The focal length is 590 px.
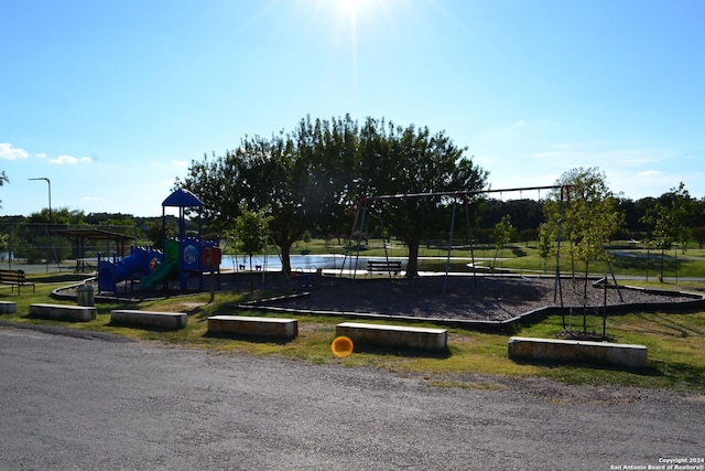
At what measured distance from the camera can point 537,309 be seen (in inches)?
575

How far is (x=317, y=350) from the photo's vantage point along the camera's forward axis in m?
10.5

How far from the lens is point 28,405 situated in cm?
696

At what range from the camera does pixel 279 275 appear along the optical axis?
30469 mm

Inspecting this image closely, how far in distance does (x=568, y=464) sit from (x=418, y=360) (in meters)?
4.65

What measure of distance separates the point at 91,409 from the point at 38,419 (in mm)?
551

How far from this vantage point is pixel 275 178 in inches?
1192

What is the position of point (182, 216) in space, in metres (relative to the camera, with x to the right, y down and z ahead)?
(-6.59, -0.72, 22.73)

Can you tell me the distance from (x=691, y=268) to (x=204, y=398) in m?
34.8

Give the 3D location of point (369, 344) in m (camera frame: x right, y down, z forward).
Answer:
(0.31, 2.00, 10.76)

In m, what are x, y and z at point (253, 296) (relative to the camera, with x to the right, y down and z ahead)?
(-3.11, 1.91, 18.52)

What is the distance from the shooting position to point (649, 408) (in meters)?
6.55

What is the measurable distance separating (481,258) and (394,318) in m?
36.5

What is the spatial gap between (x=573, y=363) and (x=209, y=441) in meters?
5.77

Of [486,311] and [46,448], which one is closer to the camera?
[46,448]

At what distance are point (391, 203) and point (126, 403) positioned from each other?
71.4ft

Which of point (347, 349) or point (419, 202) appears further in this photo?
point (419, 202)

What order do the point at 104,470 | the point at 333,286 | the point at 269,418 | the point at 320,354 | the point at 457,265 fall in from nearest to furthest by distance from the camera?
the point at 104,470 < the point at 269,418 < the point at 320,354 < the point at 333,286 < the point at 457,265

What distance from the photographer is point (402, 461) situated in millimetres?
5004

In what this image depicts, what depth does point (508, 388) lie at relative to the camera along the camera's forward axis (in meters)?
7.53

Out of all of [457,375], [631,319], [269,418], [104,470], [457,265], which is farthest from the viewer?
[457,265]

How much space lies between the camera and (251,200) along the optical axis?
99.8 feet

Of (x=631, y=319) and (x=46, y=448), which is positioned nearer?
(x=46, y=448)
